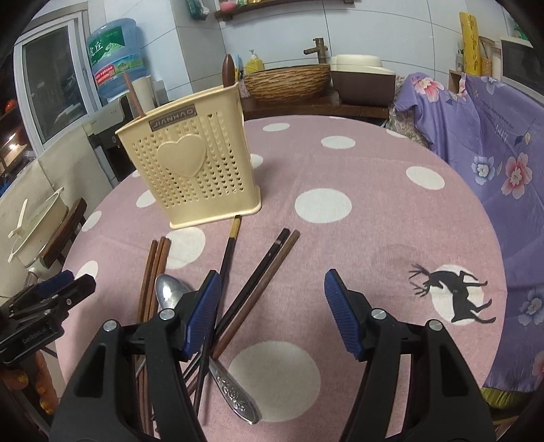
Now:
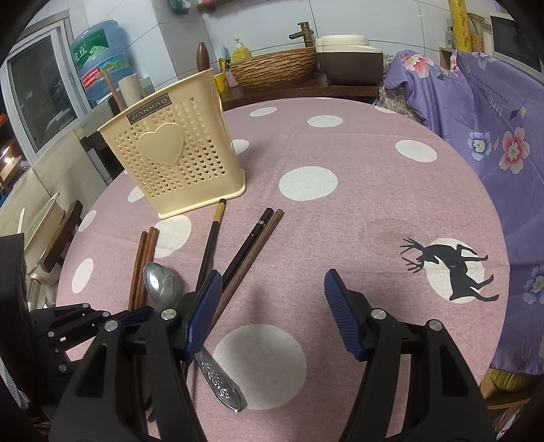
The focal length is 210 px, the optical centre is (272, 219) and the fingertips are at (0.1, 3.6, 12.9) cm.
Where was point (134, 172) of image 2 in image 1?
[150, 180]
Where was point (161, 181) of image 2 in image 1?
[177, 191]
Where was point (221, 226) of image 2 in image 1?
[237, 243]
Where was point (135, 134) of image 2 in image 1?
[155, 142]
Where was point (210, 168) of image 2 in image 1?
[229, 183]
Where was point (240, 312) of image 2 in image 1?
[256, 329]
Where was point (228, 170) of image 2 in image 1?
[247, 188]
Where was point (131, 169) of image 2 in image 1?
[147, 177]
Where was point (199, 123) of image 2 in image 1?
[223, 138]
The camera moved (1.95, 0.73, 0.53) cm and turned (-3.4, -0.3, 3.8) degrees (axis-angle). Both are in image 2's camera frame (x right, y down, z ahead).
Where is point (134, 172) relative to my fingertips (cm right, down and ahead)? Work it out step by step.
In image 1: (150, 180)
Lens distortion: too large to triangulate
Estimated depth ≈ 20.8 cm
Right of the camera ≈ -16.6 cm
Down from the camera ≈ -5.7 cm
From the fingertips = (right, down, depth) - fingertips = (-16.6, -5.7, 20.8) - (0.1, 3.6, 12.9) = (-16.7, -9.3, 7.9) cm
Between the fingers? no
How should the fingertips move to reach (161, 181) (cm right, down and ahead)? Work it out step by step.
In image 1: (177, 191)
Lens distortion: too large to triangulate
Estimated depth ≈ 22.5 cm
Right of the camera ≈ -13.5 cm
Down from the camera ≈ -4.7 cm
From the fingertips = (right, down, depth) - fingertips = (-13.5, -4.7, 22.5) - (0.1, 3.6, 12.9) = (-13.6, -8.3, 9.6) cm
Between the fingers? no
